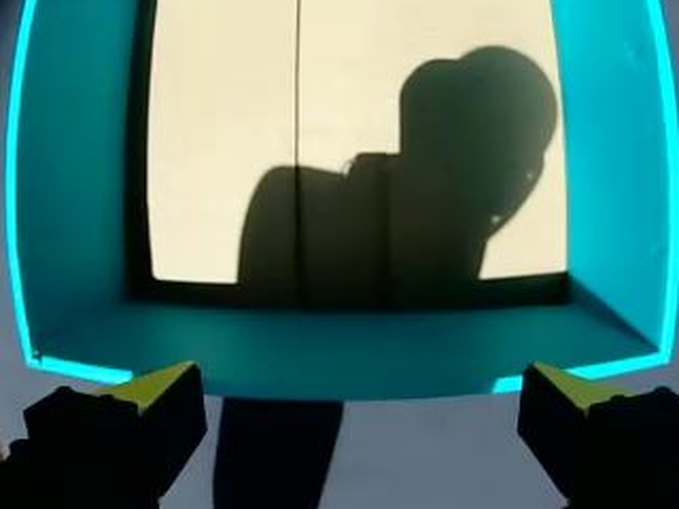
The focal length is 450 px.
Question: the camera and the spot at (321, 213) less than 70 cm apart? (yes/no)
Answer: Yes.

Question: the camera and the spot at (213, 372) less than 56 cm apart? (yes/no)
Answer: Yes.

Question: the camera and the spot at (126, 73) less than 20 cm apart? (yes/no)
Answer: No.

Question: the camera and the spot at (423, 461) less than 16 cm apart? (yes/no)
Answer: No.

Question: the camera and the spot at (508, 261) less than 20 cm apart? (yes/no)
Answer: No.

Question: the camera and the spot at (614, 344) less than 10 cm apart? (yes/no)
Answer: No.

